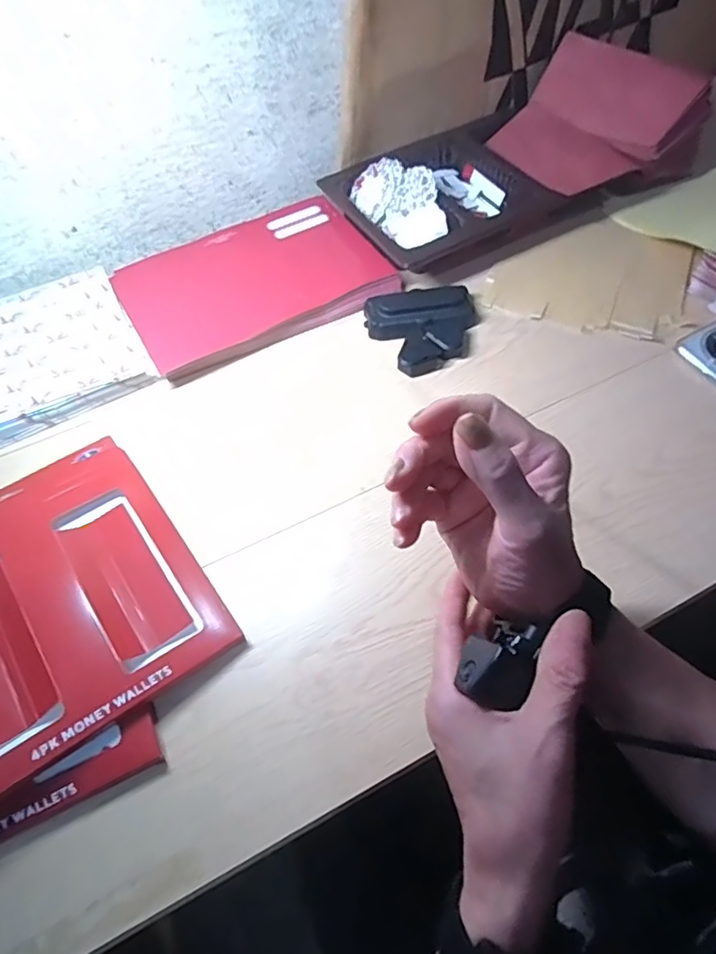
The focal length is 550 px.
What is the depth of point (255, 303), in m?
0.587
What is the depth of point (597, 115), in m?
0.582
